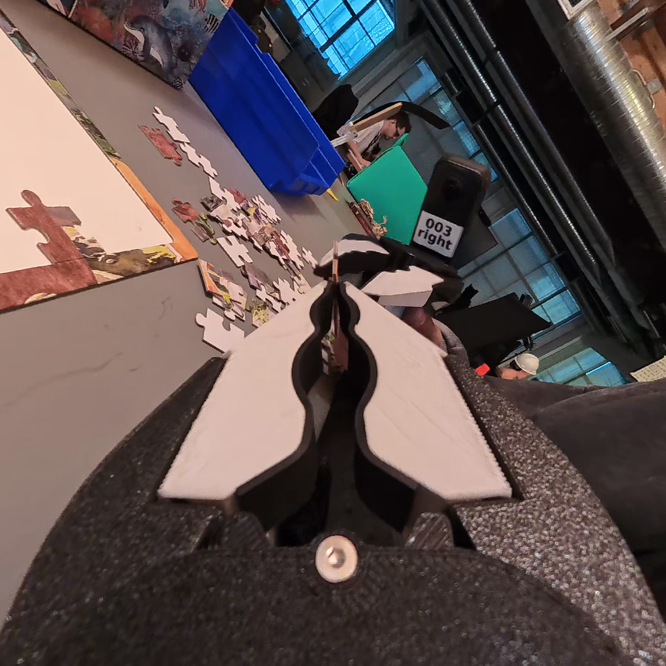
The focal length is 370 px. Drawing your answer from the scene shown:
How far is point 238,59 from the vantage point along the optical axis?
0.491 meters

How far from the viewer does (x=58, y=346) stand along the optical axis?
6.34 inches

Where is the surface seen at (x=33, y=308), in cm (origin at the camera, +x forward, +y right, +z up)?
(16.2, -12.9, 1.2)

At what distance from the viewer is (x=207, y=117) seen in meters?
0.505

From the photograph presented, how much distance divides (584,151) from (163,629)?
537.0 cm

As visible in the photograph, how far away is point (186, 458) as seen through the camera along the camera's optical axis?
0.071 metres

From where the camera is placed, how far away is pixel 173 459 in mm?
71

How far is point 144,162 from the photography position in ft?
0.987

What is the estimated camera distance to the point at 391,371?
0.090m

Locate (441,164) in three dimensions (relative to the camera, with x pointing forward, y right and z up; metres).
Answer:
(0.285, 0.086, 0.135)

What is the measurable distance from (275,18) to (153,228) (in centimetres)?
593.2

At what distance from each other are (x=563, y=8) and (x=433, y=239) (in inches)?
146.50

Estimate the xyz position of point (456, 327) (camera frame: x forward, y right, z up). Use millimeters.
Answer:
(1430, 481, 29)

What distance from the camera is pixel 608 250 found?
14.799 ft

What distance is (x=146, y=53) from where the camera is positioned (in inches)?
15.66
